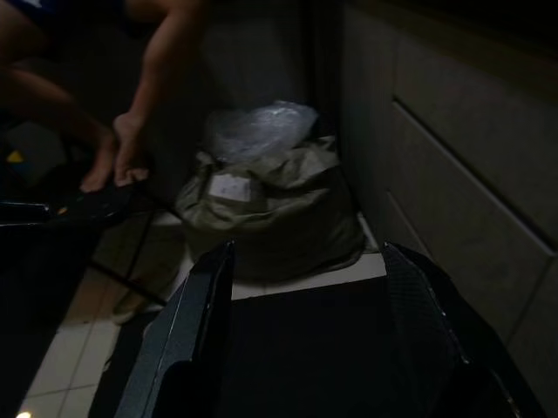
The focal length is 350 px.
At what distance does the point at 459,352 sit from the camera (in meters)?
0.068

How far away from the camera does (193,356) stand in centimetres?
6.8

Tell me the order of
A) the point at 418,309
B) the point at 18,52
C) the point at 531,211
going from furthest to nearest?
the point at 18,52 > the point at 531,211 > the point at 418,309

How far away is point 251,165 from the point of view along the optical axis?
0.980m

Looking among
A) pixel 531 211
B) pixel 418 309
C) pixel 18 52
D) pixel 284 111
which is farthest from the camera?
pixel 284 111

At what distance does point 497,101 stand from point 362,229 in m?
0.788

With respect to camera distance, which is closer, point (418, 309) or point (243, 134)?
point (418, 309)

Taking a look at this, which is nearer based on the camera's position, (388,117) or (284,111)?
(388,117)

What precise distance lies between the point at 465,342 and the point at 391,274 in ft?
0.121

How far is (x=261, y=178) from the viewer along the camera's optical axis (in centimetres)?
97.0

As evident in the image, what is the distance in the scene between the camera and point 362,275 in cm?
109.6

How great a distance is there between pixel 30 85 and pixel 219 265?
3.449 feet

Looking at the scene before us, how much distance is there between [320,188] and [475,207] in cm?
53.8

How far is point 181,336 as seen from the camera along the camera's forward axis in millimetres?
71

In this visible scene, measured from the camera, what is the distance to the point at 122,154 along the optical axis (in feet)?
3.168

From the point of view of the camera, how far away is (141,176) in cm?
99.9

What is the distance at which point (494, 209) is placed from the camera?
47.1cm

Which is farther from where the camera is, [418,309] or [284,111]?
[284,111]

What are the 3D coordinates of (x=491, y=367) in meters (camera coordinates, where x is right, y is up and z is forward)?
(0.040, -0.032, 0.066)

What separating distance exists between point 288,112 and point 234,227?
1.400ft

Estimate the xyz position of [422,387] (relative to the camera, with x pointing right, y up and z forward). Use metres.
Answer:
(0.032, -0.042, 0.079)

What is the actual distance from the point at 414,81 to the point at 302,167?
438mm

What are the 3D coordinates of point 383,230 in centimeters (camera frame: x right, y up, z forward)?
(30.2, -8.5, 102.7)
